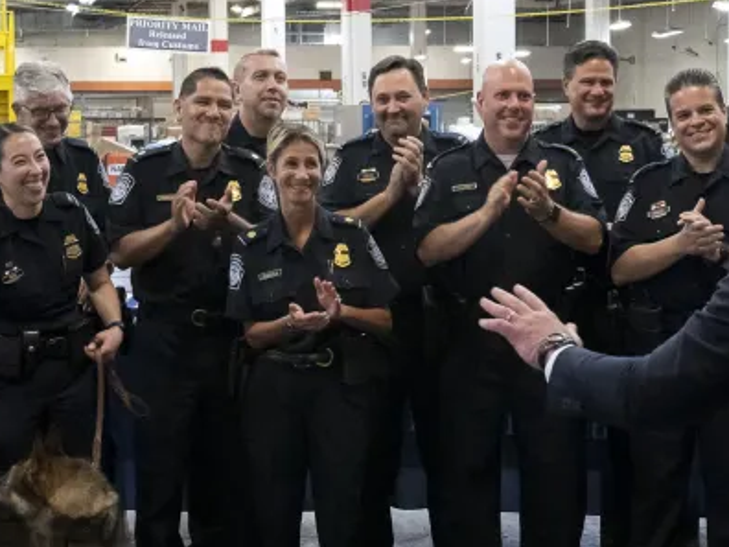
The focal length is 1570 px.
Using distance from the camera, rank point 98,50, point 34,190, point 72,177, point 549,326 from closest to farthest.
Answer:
point 549,326 → point 34,190 → point 72,177 → point 98,50

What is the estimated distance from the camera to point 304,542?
21.5ft

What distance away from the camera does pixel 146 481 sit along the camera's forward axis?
5218 millimetres

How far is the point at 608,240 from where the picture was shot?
5070 millimetres

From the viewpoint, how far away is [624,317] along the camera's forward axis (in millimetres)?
5102

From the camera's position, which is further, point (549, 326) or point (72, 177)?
point (72, 177)

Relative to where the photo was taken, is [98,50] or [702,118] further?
[98,50]

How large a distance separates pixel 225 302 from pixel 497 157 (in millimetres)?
1010

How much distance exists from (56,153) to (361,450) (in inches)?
63.2

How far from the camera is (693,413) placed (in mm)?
2241

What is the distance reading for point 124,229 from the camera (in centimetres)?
529

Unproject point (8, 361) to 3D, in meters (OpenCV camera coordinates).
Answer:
(-1.08, 0.27, 4.81)

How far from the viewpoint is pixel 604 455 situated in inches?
234

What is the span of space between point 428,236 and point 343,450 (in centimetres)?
73

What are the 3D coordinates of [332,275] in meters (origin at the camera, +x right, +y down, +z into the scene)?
(-0.10, 0.01, 4.84)

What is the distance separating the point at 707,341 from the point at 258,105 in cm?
347

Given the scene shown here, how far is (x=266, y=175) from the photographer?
5206 mm

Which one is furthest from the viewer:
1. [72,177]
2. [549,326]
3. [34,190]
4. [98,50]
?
[98,50]

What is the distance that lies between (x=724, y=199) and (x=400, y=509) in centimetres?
234

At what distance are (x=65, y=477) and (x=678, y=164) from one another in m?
2.15

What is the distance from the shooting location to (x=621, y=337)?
202 inches

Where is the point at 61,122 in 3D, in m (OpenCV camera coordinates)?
(-1.05, -0.52, 5.54)
